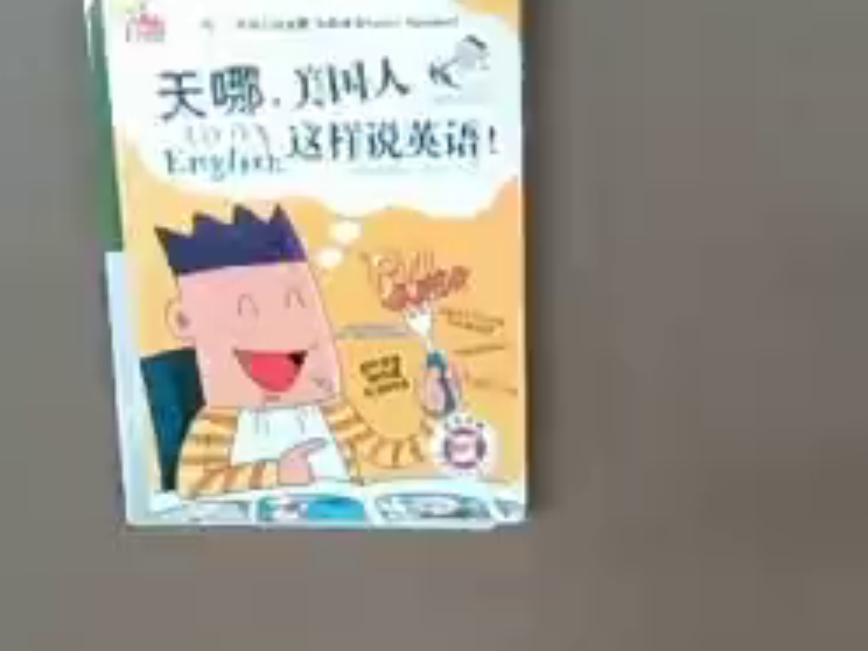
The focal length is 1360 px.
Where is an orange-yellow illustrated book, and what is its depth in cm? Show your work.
Pixel: (316, 138)
Opposite edges: (107, 259), (523, 252)
Span in pixels = √((523 − 107)² + (259 − 252)²) = 416 px
Actual span ≈ 17.9 cm
Depth = focal length × actual span / span in pixels = 1360 × 17.9 / 416 = 58.5 cm
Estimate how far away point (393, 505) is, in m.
0.61
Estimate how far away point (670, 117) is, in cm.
59.3
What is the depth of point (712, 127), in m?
0.59
